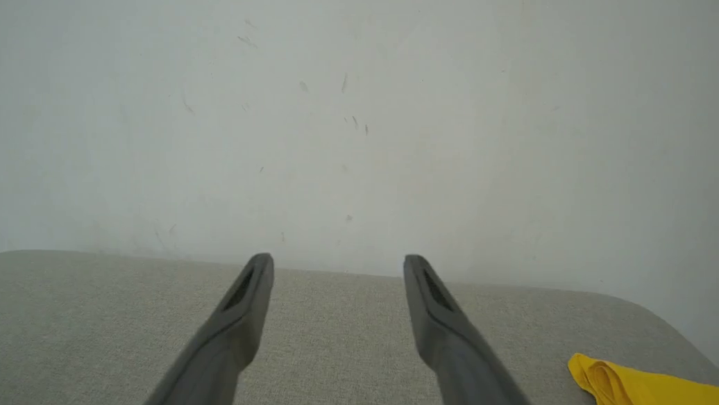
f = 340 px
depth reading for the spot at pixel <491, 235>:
23 in
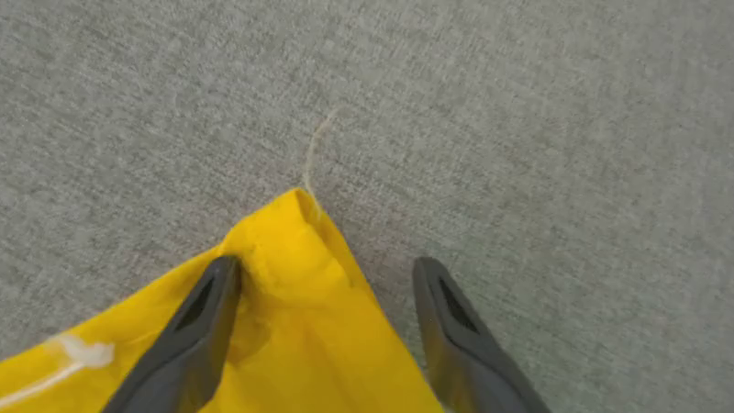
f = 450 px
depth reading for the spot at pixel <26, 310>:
4 in
